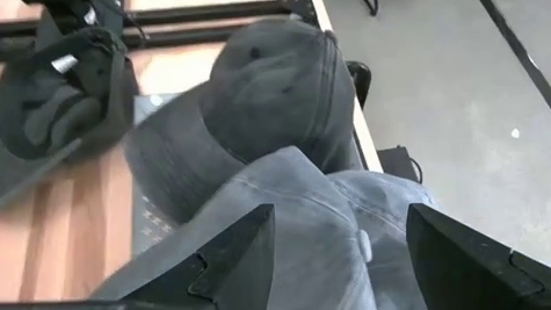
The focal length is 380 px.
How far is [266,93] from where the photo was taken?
310mm

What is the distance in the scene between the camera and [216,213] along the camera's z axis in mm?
255

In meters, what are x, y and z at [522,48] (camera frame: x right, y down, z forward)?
(1.287, -0.557, 1.828)

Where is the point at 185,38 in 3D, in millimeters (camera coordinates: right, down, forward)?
(-148, -192, 636)

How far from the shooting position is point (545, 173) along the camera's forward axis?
4.743ft

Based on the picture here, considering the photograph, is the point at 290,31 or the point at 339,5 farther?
the point at 339,5

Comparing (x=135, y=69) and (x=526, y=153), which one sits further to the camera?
(x=526, y=153)

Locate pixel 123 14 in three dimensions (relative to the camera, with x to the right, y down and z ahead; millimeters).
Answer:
(-248, -231, 638)

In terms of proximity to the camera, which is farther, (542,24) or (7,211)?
(542,24)

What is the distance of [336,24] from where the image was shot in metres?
1.907

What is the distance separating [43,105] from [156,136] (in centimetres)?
31.3

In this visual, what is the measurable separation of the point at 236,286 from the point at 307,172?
0.602ft

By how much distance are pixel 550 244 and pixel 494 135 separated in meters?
0.494

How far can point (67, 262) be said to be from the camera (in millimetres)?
457

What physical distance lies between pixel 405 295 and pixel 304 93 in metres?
0.168

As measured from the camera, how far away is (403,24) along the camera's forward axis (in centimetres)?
190.9

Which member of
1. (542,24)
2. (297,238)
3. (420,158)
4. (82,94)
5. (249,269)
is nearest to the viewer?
(249,269)

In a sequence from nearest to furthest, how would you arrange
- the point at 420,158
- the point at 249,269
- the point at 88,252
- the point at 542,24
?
the point at 249,269 < the point at 88,252 < the point at 420,158 < the point at 542,24

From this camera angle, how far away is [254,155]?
0.324 meters

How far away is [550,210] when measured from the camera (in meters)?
1.360

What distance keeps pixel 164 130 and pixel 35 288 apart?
0.851ft

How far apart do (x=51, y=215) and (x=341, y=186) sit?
0.391 metres

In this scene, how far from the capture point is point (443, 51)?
1.809m
